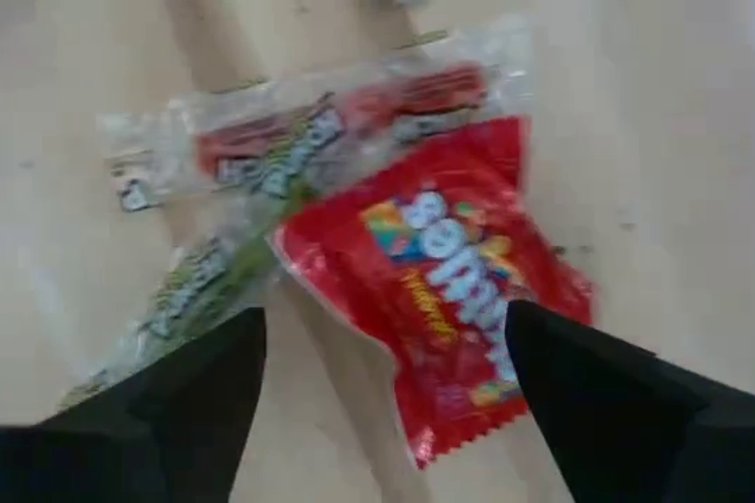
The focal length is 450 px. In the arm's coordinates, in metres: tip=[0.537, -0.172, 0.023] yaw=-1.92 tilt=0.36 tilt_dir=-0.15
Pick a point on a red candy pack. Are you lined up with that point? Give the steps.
Red candy pack: at (439, 281)
Going straight down, the gripper lands at: (390, 330)
Error right in the picture: about 0.012 m
Error up in the picture: about 0.012 m
Picture right, in the arm's axes = (cos(yaw), sin(yaw)) = (cos(-1.92), sin(-1.92)) = (-0.342, -0.940)
Picture up, in the arm's axes = (-sin(yaw), cos(yaw)) = (0.940, -0.342)
Move = error right * picture right + error up * picture up = 0.012 * (-0.342, -0.940) + 0.012 * (0.940, -0.342) = (0.007, -0.015) m
Target = tip + move = (0.537, -0.172) + (0.007, -0.015) = (0.544, -0.187) m
Distance to move = sqrt(0.007^2 + (-0.015)^2) = 0.017 m
Lined up (within 0.02 m)? 0.017 < 0.02, so yes
